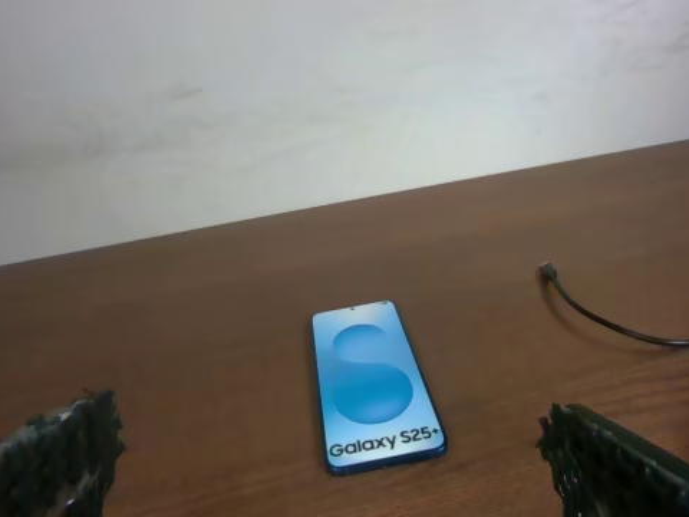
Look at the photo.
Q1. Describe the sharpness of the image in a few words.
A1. slightly soft, low resolution

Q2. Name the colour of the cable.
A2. black

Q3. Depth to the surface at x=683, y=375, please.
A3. 314 millimeters

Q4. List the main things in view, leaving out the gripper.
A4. phone, cable, table, wall

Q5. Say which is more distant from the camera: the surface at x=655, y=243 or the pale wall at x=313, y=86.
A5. the pale wall at x=313, y=86

